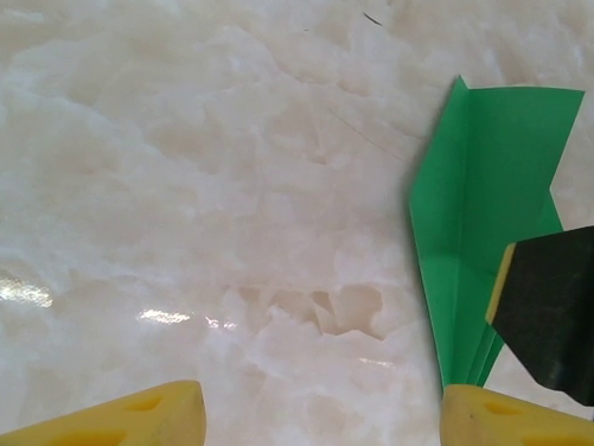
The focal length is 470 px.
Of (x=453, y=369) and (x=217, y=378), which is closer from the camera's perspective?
(x=217, y=378)

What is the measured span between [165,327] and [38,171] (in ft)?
0.268

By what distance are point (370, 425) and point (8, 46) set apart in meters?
0.233

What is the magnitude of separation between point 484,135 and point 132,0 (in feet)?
0.643

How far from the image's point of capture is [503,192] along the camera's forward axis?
0.250 meters

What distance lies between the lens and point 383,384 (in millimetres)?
235

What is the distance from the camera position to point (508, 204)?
0.806 ft

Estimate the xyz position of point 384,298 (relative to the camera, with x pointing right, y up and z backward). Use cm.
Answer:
(4.6, -3.9, -24.2)

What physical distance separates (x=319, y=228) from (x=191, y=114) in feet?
0.265

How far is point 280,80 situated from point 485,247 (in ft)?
0.464

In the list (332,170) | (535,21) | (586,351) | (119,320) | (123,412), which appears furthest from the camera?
(535,21)

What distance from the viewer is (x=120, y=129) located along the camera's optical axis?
8.08 inches

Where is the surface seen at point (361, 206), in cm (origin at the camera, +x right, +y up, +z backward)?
(3.4, 0.8, -24.4)

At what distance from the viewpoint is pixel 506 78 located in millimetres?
296

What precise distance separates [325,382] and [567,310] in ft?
0.388

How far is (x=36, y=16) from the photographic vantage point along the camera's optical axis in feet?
0.653

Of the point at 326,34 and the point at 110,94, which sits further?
the point at 326,34

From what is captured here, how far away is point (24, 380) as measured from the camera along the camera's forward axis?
0.594 ft

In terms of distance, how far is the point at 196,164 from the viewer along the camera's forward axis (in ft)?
0.706

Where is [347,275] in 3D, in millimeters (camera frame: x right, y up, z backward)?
(26, -27, -236)

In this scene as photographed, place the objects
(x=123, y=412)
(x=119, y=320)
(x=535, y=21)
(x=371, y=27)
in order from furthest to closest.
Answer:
(x=535, y=21) → (x=371, y=27) → (x=119, y=320) → (x=123, y=412)

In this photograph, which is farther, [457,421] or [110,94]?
[110,94]

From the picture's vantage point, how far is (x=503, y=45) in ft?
0.979
